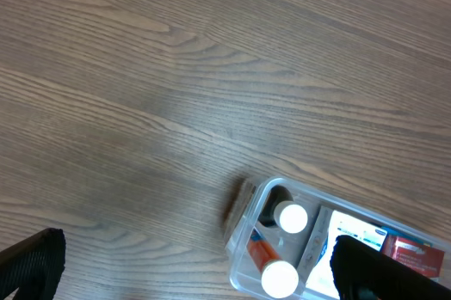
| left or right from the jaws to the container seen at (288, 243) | Right. |
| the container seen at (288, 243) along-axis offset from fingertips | 22.8 cm. |
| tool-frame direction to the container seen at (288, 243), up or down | Down. |
